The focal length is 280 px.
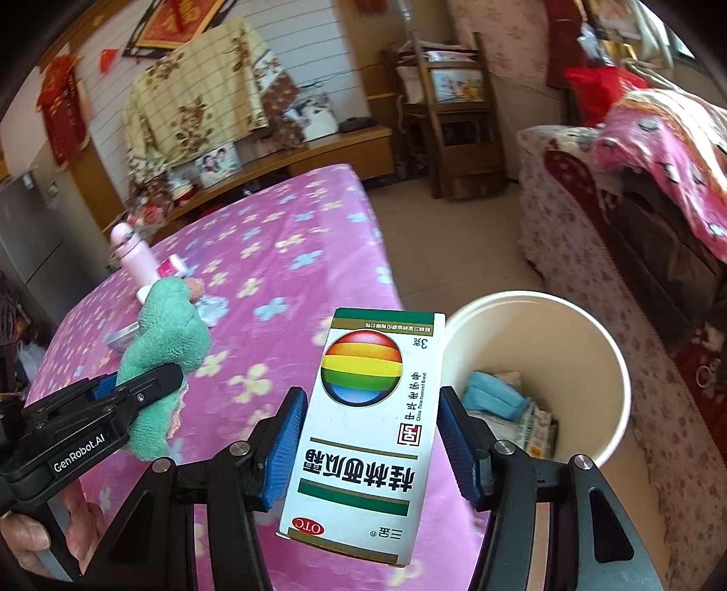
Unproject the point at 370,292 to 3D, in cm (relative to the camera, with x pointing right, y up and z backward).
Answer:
(0.5, 3.1, -29.3)

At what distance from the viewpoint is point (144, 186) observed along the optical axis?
1104 mm

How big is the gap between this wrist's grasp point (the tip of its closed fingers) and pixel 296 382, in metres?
0.126

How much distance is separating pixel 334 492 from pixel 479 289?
34.73 inches

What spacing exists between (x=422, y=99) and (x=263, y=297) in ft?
4.277

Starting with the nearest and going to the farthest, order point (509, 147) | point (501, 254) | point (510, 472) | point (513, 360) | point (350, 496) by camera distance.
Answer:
point (510, 472)
point (350, 496)
point (513, 360)
point (501, 254)
point (509, 147)

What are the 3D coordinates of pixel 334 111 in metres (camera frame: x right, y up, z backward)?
(-0.189, 1.241, -1.292)

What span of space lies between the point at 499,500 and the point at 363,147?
4.873 ft

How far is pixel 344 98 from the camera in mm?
1240

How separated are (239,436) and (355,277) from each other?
0.677 ft

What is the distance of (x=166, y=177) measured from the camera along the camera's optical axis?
3.817ft

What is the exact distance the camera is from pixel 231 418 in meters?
0.224

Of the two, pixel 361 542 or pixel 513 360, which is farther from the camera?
pixel 513 360

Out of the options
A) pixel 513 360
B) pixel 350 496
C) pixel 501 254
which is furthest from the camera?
pixel 501 254

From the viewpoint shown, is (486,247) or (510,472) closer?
(510,472)

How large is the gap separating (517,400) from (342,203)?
18.48 inches

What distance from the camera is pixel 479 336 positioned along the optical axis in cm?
39.0

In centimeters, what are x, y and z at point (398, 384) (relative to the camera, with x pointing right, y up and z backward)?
(1.2, -2.3, -10.5)

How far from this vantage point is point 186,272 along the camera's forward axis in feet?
1.468

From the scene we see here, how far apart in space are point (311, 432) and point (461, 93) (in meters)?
1.494

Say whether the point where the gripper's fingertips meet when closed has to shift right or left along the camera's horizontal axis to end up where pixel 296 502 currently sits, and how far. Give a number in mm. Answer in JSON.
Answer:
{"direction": "left", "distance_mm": 26}

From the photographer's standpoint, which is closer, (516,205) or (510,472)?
(510,472)

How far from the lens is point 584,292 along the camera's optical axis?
554mm

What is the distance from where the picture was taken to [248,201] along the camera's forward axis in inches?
26.09

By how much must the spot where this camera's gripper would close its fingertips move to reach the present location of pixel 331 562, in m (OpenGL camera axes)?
(-0.024, -0.119, -0.002)

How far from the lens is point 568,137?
40.9 cm

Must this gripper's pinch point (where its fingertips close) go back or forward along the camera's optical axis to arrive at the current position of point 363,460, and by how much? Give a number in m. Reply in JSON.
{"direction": "back", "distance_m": 0.039}
